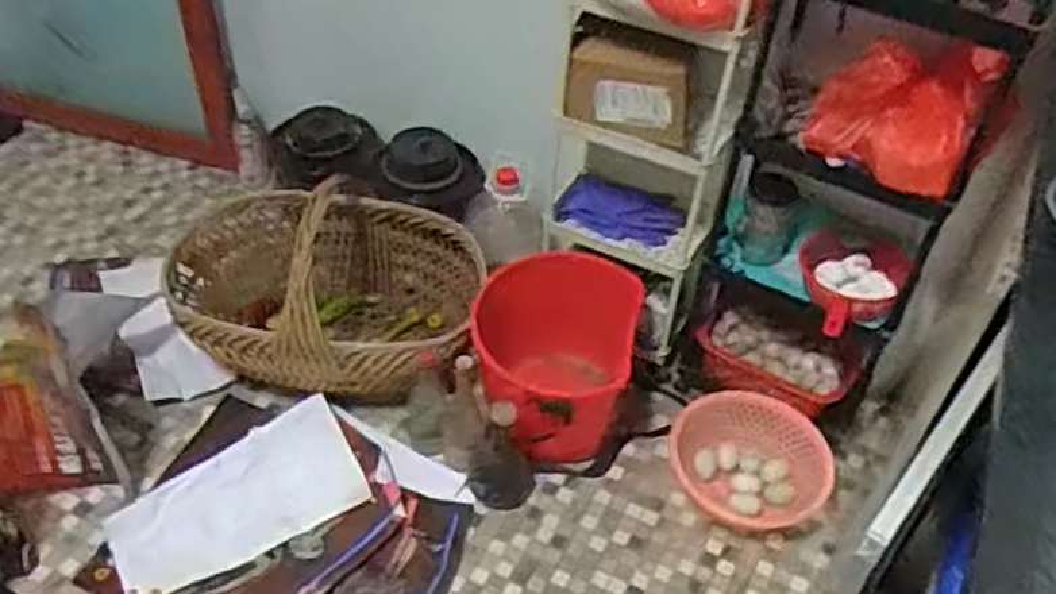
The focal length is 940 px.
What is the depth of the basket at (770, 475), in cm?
165.4
